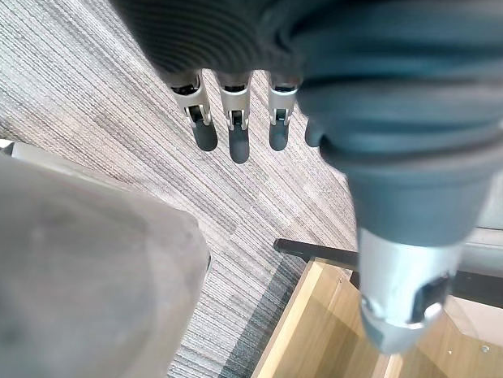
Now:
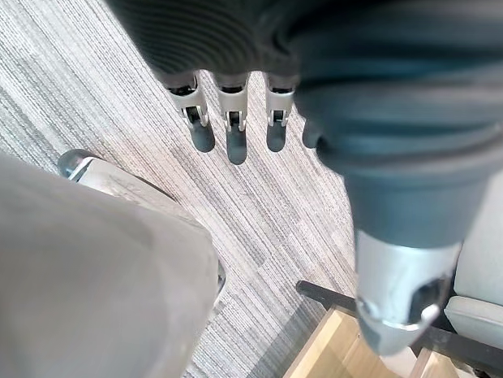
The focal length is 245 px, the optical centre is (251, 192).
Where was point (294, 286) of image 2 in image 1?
[272, 246]
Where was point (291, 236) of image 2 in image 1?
[261, 197]
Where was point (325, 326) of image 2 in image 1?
[307, 277]
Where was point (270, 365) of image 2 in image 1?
[259, 325]
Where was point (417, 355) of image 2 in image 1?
hidden
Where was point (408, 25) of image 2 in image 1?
on the gripper
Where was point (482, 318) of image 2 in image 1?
hidden
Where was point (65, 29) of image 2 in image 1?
out of view
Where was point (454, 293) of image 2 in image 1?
hidden
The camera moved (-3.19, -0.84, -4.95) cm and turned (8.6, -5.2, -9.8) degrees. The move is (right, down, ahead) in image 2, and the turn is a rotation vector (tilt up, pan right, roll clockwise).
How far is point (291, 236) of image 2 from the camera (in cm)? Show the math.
Same point in image 1: (261, 197)
Lens distortion: small
Corrected for the turn = (261, 197) rotated by (-8.6, 5.2, 9.8) degrees = (279, 238)
Shift in x = 279 - 291 = -12 px
Pixels from centre = 279 - 251 = 28 px
Depth = (focal length * move right - pixels from centre * move ahead) / shift = (245 * (-3.19) - 28 * (-4.95)) / (-12) = (-781.55 - (-138.6)) / (-12) = -642.95 / (-12) = 53.6 cm
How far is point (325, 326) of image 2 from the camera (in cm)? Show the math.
Same point in image 1: (307, 277)
Lens distortion: small
Corrected for the turn = (307, 277) rotated by (-8.6, 5.2, 9.8) degrees = (316, 335)
Shift in x = 316 - 325 = -9 px, too small to triangulate
Depth by eye ~ 45.5 cm
